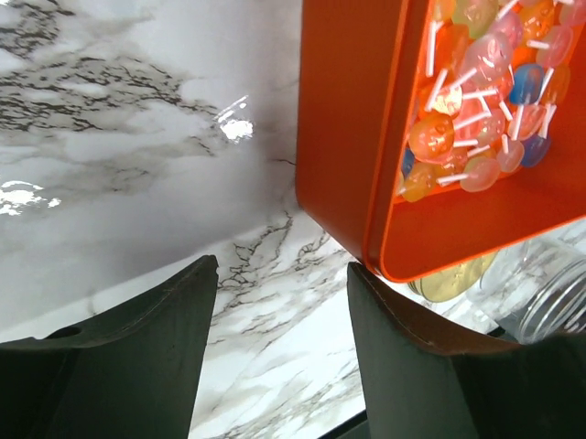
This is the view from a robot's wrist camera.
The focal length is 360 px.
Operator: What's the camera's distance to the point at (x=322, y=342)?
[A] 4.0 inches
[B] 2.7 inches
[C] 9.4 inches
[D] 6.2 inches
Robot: C
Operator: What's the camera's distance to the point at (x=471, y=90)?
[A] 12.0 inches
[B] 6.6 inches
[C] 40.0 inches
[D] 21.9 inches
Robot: B
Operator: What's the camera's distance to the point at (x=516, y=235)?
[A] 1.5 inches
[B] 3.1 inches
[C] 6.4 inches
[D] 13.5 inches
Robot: C
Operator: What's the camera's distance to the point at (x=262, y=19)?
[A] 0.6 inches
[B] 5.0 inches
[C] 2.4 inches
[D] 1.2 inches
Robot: B
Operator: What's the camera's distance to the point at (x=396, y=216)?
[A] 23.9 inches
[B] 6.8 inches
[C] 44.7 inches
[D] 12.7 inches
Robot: B
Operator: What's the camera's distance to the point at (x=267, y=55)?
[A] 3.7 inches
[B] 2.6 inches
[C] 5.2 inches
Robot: C
